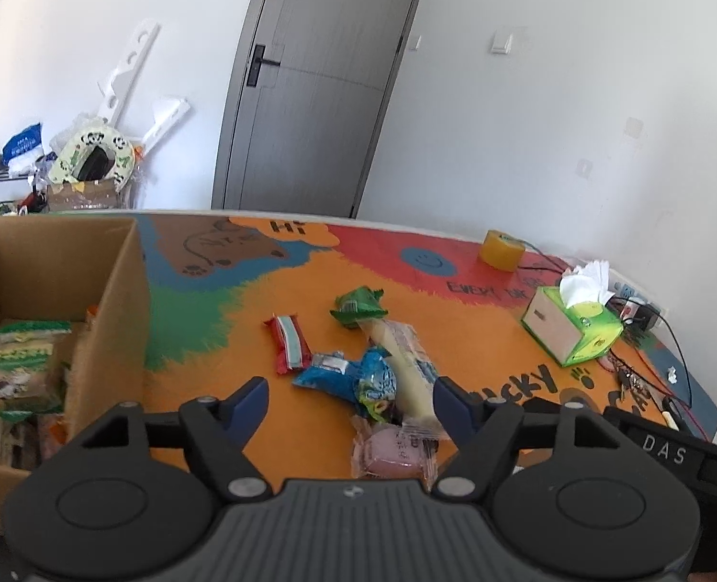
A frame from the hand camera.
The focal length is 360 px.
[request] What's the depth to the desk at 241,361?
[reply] 270 mm
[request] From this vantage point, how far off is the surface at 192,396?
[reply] 226 mm
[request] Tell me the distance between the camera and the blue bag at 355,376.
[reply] 247 mm
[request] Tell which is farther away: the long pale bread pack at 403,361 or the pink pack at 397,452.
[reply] the long pale bread pack
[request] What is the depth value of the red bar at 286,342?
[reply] 279 mm
